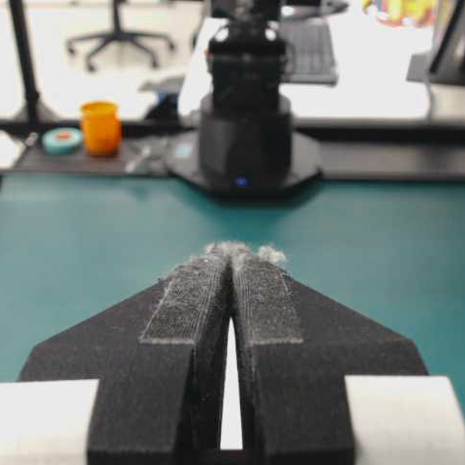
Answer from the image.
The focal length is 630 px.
Q: What does the orange cup measure lengthwise (centimeters)?
A: 8.4 cm
Q: How wide is the orange cup, for grasping purposes (centimeters)?
A: 5.3 cm
